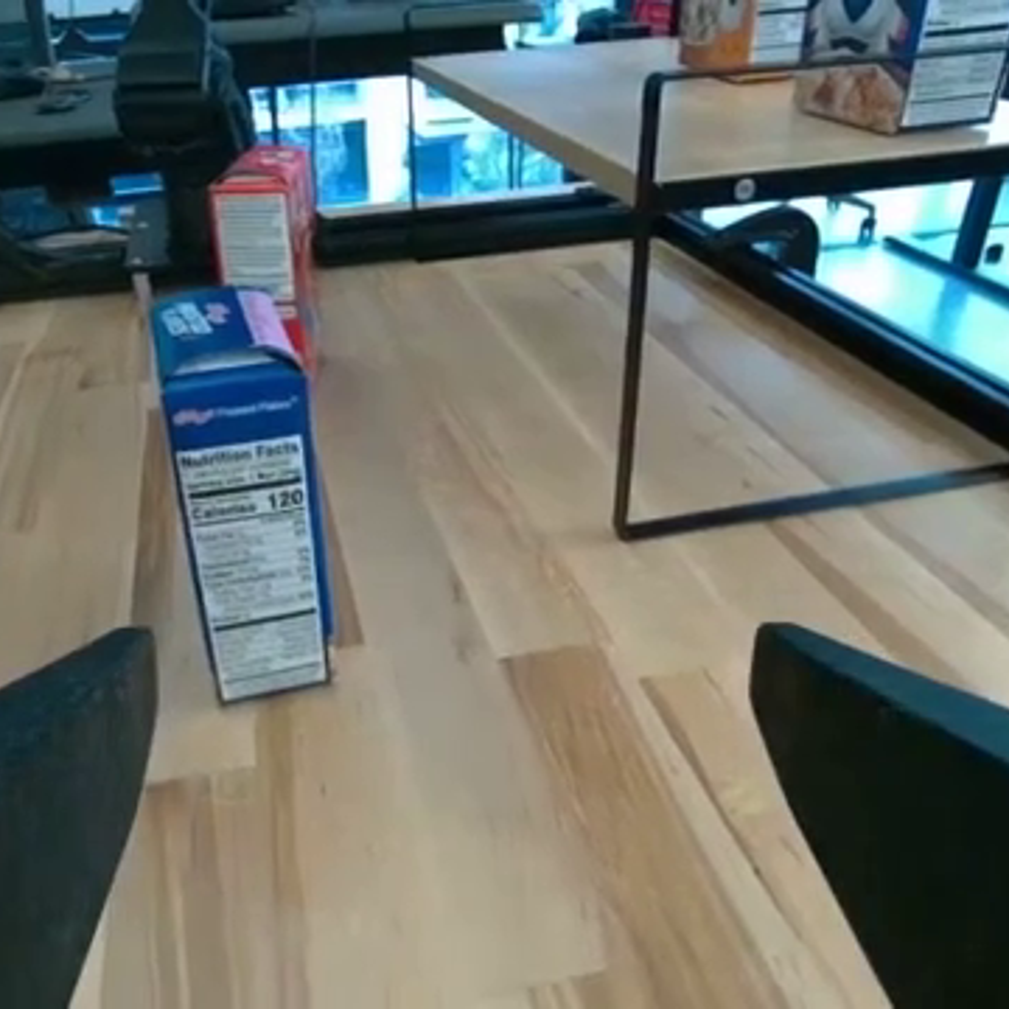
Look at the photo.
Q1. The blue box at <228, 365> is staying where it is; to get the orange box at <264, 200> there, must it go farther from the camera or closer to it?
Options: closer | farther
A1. closer

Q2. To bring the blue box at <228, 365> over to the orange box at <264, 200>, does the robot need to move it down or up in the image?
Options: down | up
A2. up

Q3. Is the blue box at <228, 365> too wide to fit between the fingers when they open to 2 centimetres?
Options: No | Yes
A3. Yes

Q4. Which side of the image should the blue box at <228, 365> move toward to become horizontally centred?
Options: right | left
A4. right

